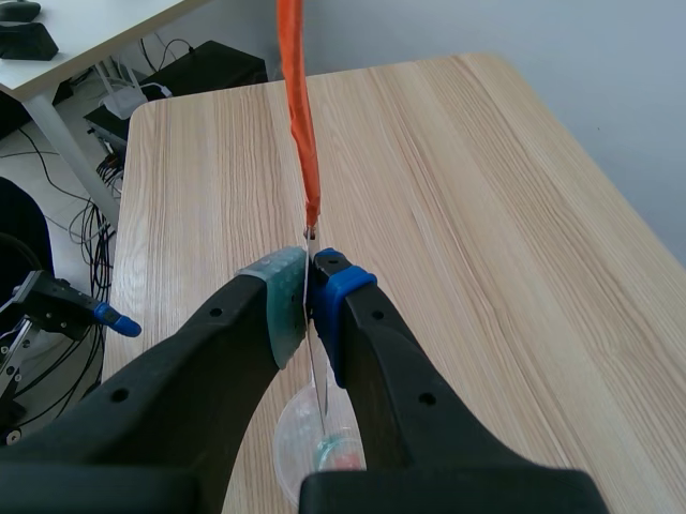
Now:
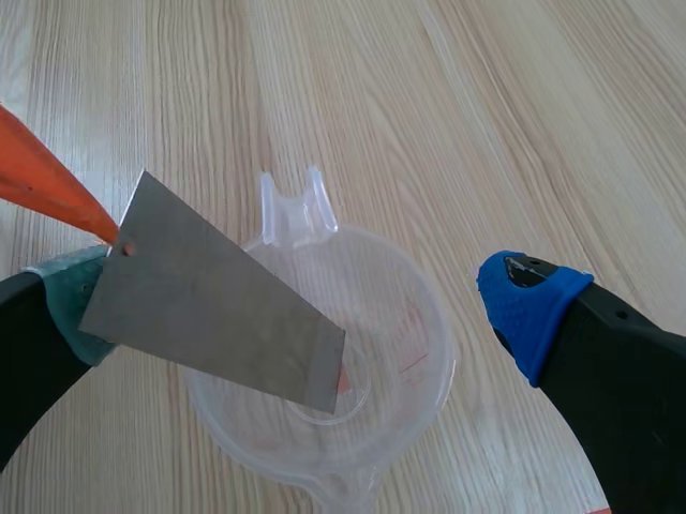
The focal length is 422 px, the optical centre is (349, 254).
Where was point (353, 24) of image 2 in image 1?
[360, 204]
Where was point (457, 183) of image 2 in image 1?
[433, 323]
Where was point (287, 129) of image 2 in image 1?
hidden
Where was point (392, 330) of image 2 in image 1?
hidden
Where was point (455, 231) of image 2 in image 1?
[431, 358]
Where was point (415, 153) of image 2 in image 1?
[404, 301]
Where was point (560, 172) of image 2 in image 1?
[505, 312]
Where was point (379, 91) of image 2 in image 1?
[379, 255]
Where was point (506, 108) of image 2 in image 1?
[467, 265]
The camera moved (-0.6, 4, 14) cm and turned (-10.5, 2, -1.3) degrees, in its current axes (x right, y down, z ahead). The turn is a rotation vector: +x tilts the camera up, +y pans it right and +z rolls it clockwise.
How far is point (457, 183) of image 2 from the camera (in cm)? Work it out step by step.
Same point in image 1: (433, 323)
Lens distortion: small
Without the rotation = (433, 323) rotated by (10.5, -2, 1.3) degrees = (416, 247)
Disparity in y = 247 - 183 = 64 px
Pixels from centre = 247 - 254 = -7 px
Depth = (focal length * move down - pixels from centre * move ahead) / disparity = (422 * 4 - (-7) * 14) / 64 = (1688 - (-98)) / 64 = 1786 / 64 = 27.9 cm
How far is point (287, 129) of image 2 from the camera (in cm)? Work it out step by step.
Same point in image 1: hidden, so can't triangulate
Depth by eye: about 29.9 cm
